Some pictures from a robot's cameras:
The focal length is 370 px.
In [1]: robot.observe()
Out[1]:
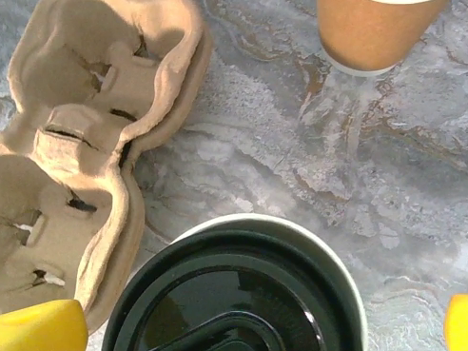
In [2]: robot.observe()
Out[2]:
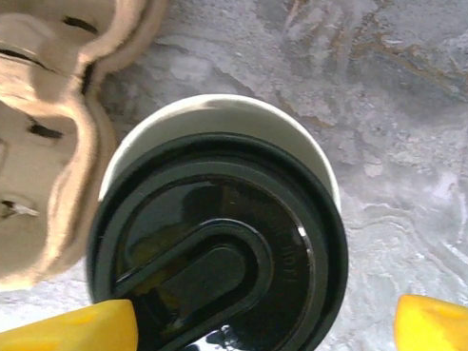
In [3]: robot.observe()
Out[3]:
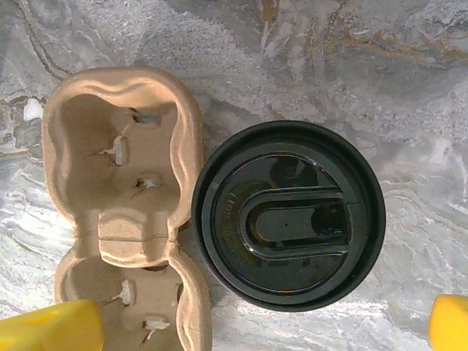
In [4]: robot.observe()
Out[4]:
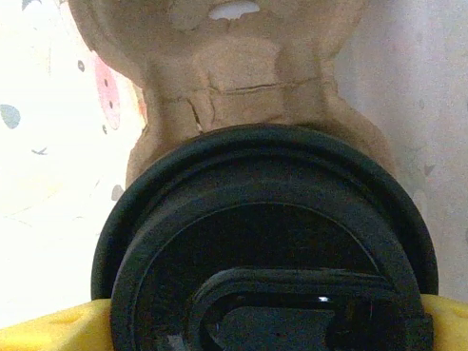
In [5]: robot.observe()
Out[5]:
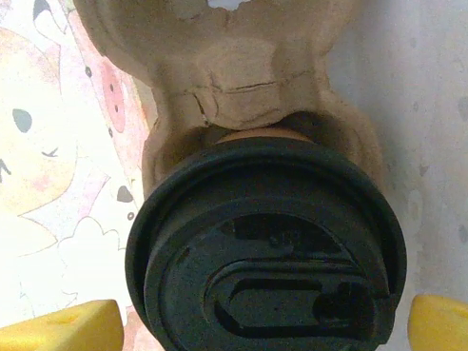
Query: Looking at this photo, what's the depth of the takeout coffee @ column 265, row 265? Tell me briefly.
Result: Estimated at 99 mm.
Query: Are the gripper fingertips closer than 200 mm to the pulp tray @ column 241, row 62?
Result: Yes.
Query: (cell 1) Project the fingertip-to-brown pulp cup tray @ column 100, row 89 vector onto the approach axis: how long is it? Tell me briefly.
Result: Something like 187 mm.
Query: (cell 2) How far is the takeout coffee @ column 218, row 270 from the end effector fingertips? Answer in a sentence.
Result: I estimate 24 mm.
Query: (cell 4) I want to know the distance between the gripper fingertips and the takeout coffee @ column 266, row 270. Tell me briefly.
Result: Estimated at 24 mm.
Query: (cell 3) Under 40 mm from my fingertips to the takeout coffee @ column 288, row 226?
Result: No.
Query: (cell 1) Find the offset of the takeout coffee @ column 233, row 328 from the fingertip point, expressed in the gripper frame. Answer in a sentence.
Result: Go 10 mm left, 20 mm down and 14 mm forward.
